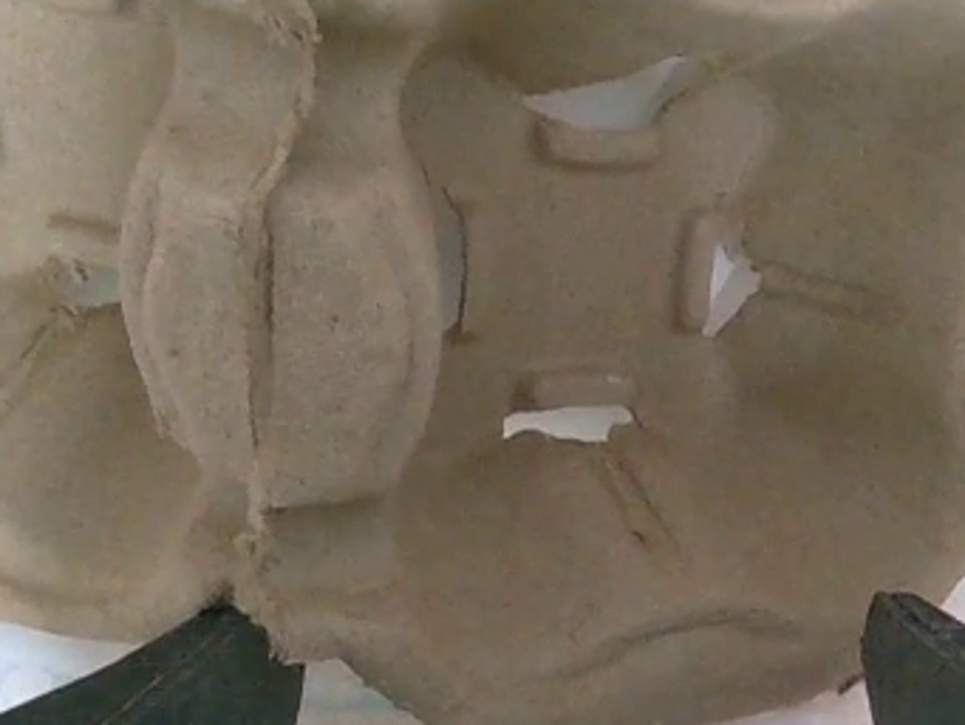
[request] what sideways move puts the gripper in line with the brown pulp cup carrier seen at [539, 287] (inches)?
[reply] 0.2 inches left
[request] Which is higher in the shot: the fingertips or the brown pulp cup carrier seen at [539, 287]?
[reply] the brown pulp cup carrier seen at [539, 287]
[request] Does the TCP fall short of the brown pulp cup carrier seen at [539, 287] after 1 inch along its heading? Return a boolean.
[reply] true
